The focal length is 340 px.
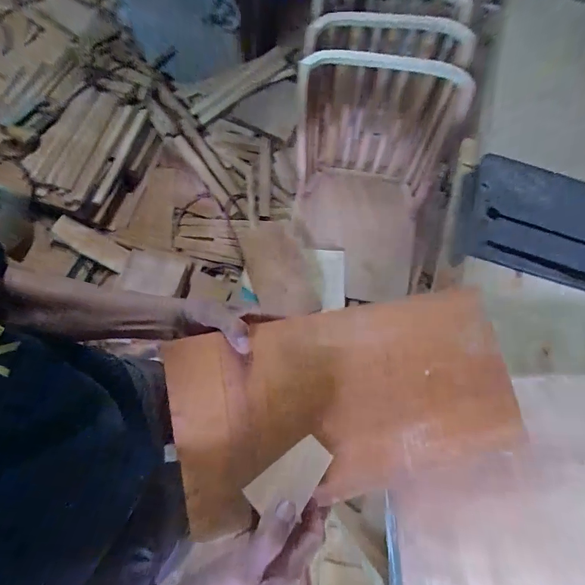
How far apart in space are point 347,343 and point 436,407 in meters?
0.130

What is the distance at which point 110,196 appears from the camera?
4.499 feet

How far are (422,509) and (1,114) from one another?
1.807 meters

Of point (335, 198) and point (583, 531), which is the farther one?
point (335, 198)

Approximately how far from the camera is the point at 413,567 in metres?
0.436

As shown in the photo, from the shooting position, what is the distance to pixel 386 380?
0.410 metres

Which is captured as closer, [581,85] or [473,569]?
[473,569]

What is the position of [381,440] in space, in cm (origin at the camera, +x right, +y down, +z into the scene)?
(10.0, 16.6, 39.2)

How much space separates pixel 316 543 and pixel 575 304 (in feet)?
2.043

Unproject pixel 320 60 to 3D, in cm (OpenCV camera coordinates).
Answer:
(7.4, -63.2, 90.2)

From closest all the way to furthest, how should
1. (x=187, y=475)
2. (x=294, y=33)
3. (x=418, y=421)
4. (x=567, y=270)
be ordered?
(x=187, y=475) → (x=418, y=421) → (x=567, y=270) → (x=294, y=33)

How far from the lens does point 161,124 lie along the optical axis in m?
1.411

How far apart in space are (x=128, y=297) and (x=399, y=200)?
110.4 cm

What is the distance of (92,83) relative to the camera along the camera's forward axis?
1353 mm

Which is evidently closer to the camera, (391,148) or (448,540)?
(448,540)

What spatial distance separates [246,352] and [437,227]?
1.031m

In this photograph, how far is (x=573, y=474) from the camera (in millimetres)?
464

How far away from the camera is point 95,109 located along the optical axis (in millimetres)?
1329

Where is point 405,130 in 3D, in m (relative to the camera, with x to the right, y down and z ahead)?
(0.437, -0.630, 1.304)

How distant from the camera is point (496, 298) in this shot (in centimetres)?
62.3

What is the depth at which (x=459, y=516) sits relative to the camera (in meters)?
0.458

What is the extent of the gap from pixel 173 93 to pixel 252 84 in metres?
0.350

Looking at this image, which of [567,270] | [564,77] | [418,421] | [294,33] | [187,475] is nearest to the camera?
[187,475]
